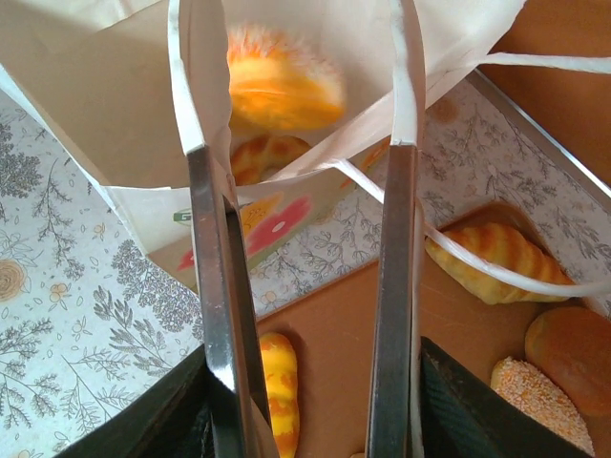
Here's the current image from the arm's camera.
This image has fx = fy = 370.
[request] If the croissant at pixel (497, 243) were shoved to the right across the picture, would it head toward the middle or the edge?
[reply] the edge
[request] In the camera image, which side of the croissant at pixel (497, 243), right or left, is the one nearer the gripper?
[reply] left
